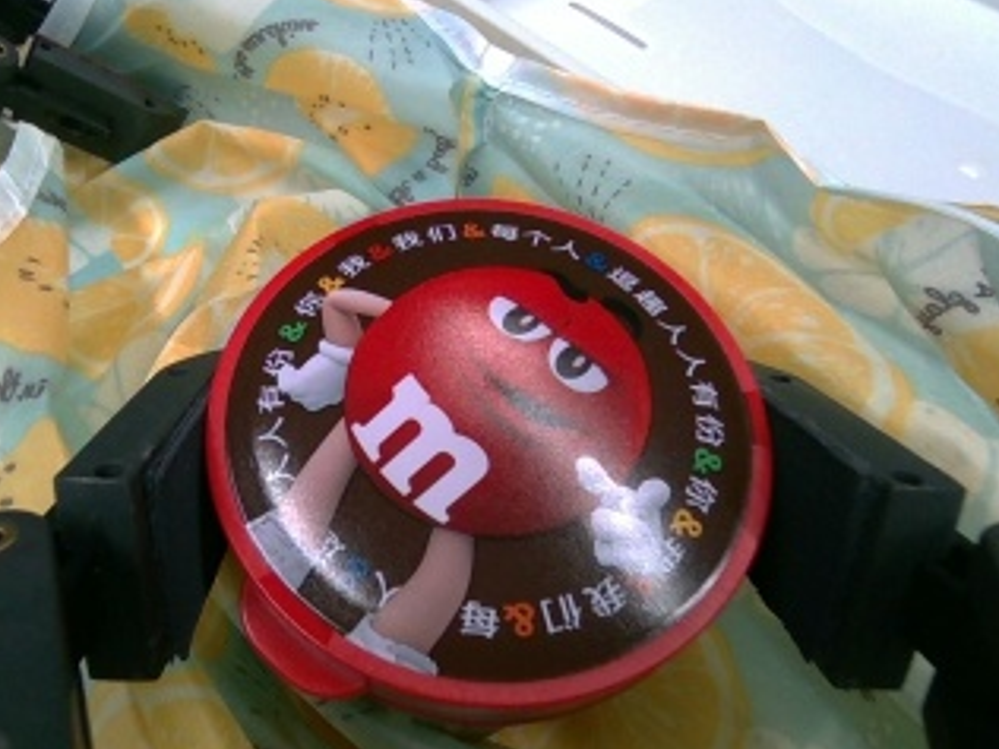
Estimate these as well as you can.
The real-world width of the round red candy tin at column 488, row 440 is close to 7 cm.
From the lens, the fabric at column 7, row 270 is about 11 cm away.
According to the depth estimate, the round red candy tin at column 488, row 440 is 8 cm from the camera.
